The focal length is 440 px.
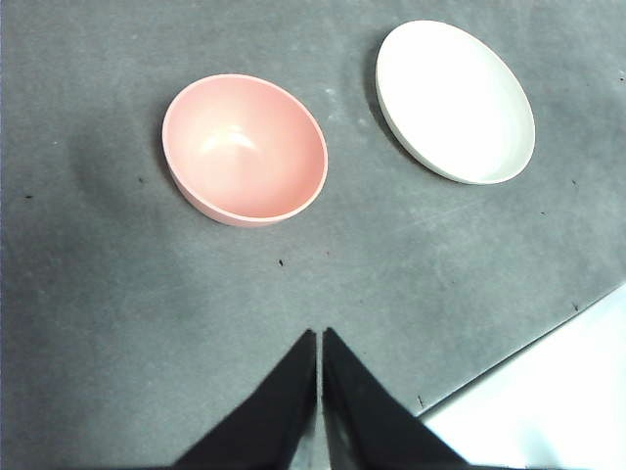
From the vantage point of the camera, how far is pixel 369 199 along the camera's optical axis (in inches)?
16.28

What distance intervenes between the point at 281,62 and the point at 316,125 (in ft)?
0.381

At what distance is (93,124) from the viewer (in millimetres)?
338

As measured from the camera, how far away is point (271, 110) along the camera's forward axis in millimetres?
358

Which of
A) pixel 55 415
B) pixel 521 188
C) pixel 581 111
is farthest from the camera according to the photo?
pixel 581 111

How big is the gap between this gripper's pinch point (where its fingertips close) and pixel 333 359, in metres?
0.022

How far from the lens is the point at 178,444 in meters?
0.288

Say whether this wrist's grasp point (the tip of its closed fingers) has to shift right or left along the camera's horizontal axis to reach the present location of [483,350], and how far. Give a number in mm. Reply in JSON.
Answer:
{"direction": "right", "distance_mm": 147}

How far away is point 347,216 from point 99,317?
21.2 cm

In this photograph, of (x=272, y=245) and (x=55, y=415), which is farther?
(x=272, y=245)

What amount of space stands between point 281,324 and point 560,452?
28.1 cm

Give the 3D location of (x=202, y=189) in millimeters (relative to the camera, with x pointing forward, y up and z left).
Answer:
(343, 36, 90)

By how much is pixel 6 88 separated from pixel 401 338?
359 mm

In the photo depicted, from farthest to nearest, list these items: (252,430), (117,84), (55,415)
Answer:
(117,84) > (55,415) > (252,430)

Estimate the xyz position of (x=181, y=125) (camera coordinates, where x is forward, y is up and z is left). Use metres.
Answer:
(0.321, 0.079, 0.100)

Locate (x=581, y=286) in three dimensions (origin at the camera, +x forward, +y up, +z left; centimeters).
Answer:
(48.3, -5.5, -28.2)

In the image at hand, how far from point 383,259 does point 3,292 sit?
0.282 m

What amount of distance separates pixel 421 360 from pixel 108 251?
260 millimetres

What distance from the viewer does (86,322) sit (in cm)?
29.1

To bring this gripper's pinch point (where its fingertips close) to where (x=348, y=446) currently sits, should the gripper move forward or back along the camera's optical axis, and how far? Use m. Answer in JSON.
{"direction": "back", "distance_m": 0.043}

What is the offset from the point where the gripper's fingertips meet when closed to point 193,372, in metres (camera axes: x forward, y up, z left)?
(0.182, -0.064, 0.088)

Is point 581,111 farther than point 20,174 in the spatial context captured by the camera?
Yes

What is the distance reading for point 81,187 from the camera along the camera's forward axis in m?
0.319

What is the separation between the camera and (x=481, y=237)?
45.2 cm

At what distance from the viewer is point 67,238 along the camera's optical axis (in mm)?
304

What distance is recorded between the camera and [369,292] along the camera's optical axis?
0.380 metres

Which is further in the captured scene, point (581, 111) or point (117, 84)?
point (581, 111)
